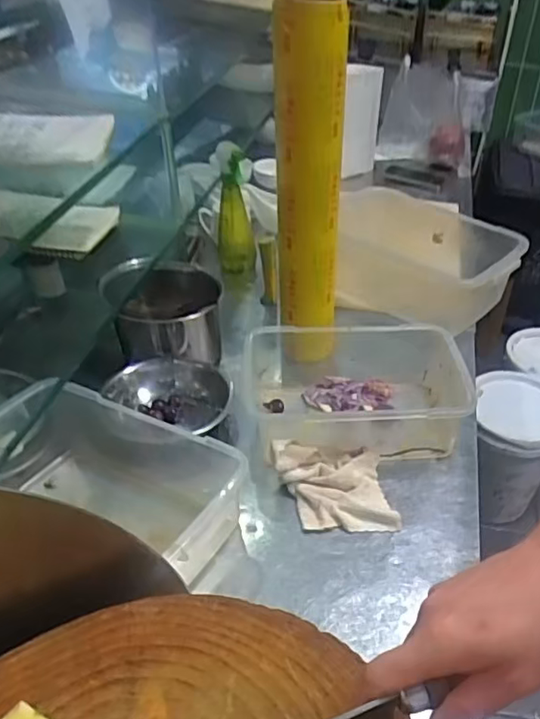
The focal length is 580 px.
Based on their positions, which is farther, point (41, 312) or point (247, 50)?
point (247, 50)

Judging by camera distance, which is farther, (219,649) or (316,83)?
(316,83)

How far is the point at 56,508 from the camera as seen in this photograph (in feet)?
1.536

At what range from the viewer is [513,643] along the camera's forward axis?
25.4cm

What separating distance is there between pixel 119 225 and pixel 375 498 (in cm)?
61.7

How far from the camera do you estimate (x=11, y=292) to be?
1073 millimetres

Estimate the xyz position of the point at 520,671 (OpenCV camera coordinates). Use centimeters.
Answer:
(12.8, 15.9, 25.2)

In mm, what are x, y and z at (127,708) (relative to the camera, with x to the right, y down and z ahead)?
(-114, 275, 421)

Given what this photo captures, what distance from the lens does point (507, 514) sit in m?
1.592

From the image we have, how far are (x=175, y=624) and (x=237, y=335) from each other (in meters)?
0.654

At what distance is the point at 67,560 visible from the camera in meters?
0.518

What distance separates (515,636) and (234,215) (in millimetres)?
1053

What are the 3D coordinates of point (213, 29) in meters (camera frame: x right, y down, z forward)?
(-0.089, -0.613, 1.405)

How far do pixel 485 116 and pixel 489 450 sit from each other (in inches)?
48.34

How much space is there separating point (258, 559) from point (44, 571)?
0.247m

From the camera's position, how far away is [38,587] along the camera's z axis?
0.531 metres

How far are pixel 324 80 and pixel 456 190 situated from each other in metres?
1.076

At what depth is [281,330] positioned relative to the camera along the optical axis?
0.898 m

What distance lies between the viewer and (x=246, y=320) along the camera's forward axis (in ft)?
3.618

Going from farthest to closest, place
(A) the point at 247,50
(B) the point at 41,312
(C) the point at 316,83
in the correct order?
(A) the point at 247,50, (B) the point at 41,312, (C) the point at 316,83

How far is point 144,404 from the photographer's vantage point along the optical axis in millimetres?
886

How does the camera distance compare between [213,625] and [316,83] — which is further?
[316,83]

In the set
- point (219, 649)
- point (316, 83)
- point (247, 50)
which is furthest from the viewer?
point (247, 50)
